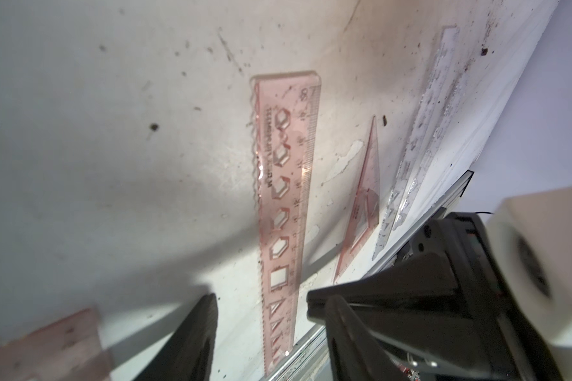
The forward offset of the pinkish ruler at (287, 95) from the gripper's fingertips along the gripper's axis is 22 mm.
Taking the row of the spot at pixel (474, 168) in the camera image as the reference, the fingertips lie below it.
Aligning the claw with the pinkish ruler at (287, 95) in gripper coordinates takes 5 mm to the right and 80 mm up.
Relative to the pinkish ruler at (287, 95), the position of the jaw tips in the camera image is lower.
